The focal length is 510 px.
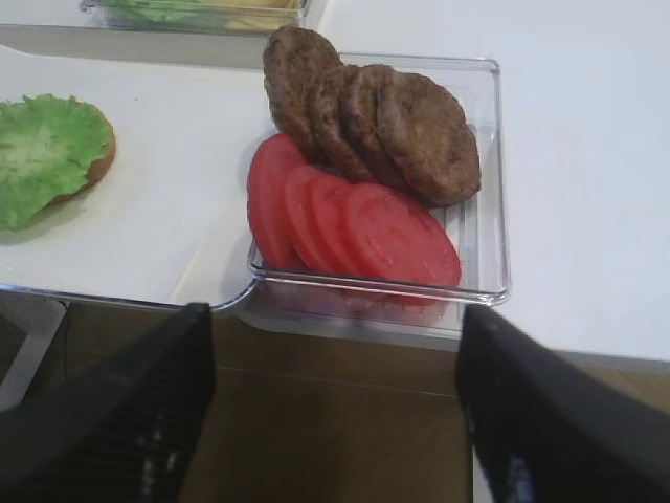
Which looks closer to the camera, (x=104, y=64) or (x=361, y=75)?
(x=361, y=75)

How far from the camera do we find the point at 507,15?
46.5cm

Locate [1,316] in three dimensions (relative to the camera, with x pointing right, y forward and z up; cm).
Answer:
(-75.7, 115.9, -18.3)

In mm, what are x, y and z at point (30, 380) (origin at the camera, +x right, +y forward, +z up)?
(-647, 1086, -306)

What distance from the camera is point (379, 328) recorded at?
279 mm

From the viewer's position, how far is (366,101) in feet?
1.020

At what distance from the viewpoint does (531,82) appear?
0.409 metres

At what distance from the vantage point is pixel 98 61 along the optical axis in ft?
1.470

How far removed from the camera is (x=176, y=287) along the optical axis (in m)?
0.308

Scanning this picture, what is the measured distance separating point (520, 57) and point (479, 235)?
0.632ft

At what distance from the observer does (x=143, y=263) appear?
0.320m

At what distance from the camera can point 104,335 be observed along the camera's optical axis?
1.142 metres

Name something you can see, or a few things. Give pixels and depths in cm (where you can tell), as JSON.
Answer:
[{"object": "clear plastic container", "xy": [492, 178]}, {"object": "flat round red tomato slices", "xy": [356, 224], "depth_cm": 27.3}]

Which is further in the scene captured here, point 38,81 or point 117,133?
point 38,81

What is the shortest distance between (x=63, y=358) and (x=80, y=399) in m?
1.206

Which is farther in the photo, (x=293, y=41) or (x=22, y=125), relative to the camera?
(x=22, y=125)

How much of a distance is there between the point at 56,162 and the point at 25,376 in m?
0.941

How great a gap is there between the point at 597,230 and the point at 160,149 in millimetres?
305
